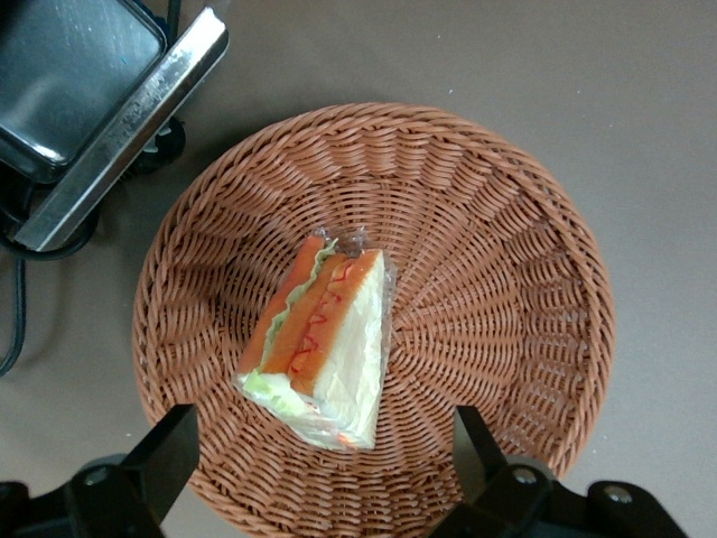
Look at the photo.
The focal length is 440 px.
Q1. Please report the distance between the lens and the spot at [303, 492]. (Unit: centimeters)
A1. 30.5

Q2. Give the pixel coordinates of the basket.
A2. [493, 281]

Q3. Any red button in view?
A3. Nope

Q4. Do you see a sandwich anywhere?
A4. Yep

